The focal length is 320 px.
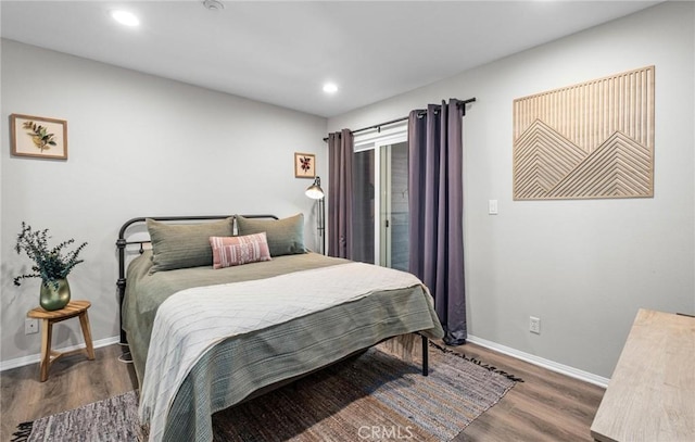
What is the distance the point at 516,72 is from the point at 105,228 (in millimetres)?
3784

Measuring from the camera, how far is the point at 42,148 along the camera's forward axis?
255 centimetres

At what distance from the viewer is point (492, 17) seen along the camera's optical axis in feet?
7.11

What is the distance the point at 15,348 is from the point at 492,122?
428 centimetres

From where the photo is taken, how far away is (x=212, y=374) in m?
1.36

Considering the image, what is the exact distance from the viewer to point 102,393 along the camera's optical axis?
2.13 m

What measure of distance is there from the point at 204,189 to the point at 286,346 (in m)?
2.38

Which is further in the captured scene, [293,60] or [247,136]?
[247,136]

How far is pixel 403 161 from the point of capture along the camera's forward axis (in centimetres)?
371

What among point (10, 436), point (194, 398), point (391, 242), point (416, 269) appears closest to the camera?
point (194, 398)

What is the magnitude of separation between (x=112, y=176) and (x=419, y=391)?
310cm

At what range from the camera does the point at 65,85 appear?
2652 mm

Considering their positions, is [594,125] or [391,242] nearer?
[594,125]

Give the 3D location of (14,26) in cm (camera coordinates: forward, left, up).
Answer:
(226, 235, 137)

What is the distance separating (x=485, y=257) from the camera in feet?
9.45

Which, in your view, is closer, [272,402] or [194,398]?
[194,398]

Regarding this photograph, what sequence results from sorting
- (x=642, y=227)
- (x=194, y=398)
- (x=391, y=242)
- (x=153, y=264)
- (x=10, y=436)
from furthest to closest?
(x=391, y=242)
(x=153, y=264)
(x=642, y=227)
(x=10, y=436)
(x=194, y=398)

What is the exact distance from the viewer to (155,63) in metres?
2.83

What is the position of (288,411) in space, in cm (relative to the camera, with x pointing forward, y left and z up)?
(195, 36, -116)

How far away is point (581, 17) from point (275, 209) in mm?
3325

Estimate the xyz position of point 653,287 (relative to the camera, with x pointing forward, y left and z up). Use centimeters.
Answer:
(206, -197, -43)

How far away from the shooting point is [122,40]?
245 cm

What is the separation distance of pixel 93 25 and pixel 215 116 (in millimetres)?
1305
